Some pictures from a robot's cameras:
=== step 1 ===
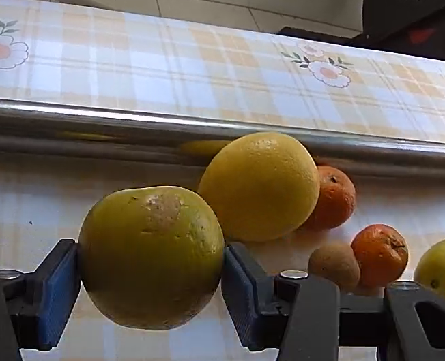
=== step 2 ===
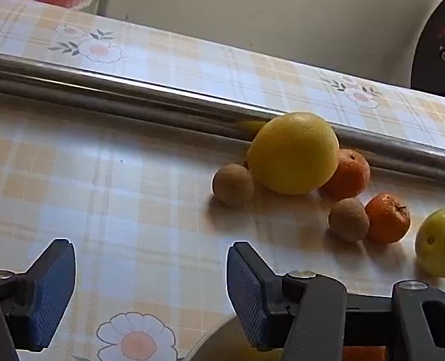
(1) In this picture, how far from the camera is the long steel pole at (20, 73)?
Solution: From where the picture was taken, the long steel pole at (20, 73) is about 32.7 centimeters away.
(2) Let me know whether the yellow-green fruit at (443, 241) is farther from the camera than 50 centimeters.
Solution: no
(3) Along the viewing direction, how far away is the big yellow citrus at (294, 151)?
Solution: By my estimate, the big yellow citrus at (294, 151) is 33.1 centimeters from the camera.
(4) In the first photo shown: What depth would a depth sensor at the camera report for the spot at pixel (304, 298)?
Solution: The spot at pixel (304, 298) has a depth from the camera of 9.7 centimeters.
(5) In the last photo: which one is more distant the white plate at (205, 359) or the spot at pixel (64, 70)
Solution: Comparing the spot at pixel (64, 70) and the white plate at (205, 359), the more distant object is the spot at pixel (64, 70).
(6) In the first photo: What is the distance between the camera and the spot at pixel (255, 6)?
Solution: Looking through the camera, the spot at pixel (255, 6) is about 151.2 centimeters away.
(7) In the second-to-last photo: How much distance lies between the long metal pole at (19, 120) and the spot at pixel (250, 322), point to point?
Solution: As the crow flies, the long metal pole at (19, 120) to the spot at pixel (250, 322) is 18.8 centimeters.
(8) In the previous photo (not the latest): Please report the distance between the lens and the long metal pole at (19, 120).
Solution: Seen from the camera, the long metal pole at (19, 120) lies at a depth of 24.6 centimeters.
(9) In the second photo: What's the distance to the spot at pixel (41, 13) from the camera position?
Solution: From where the picture was taken, the spot at pixel (41, 13) is about 44.3 centimeters away.
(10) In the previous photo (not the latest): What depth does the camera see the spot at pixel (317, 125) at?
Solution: The depth of the spot at pixel (317, 125) is 37.2 centimeters.
